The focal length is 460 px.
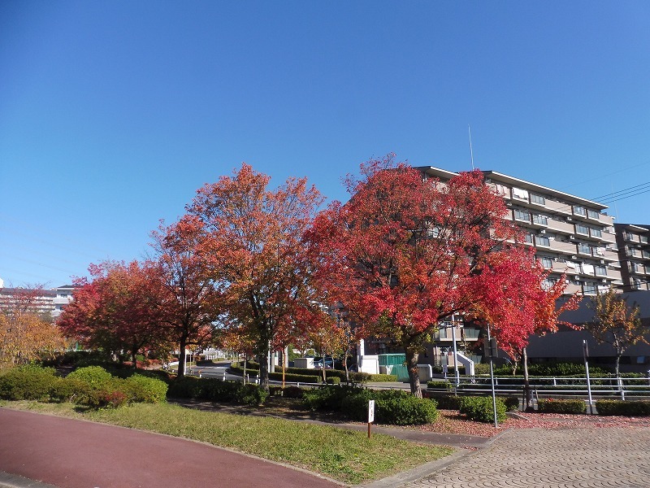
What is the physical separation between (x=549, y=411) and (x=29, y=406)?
766 inches

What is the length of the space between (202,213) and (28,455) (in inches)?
474

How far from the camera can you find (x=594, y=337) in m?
29.7

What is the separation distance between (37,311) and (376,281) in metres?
49.7

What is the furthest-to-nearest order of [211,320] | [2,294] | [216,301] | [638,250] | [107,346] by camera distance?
1. [638,250]
2. [2,294]
3. [107,346]
4. [211,320]
5. [216,301]

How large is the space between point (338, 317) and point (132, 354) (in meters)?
19.7

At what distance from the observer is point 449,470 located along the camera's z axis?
921 cm

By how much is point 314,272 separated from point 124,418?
8.33 metres

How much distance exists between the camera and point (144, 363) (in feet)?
151

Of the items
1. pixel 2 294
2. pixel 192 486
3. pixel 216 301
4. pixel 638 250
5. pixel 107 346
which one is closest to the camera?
pixel 192 486

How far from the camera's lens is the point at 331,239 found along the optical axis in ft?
52.8

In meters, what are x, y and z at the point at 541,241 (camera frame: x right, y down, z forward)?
(26.09, -0.34, 54.94)

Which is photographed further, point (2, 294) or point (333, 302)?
point (2, 294)

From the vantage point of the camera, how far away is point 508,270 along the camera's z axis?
46.2ft

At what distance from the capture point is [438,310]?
1504 centimetres

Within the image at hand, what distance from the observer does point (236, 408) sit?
1873 cm

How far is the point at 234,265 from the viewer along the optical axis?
60.2 feet

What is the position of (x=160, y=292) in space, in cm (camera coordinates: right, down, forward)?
(-900, 265, 2495)

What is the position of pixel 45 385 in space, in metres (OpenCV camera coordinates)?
(-10.86, 5.49, 17.75)

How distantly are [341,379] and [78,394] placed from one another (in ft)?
74.8

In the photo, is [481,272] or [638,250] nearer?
[481,272]

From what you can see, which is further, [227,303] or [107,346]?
[107,346]

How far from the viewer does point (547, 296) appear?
62.2 ft
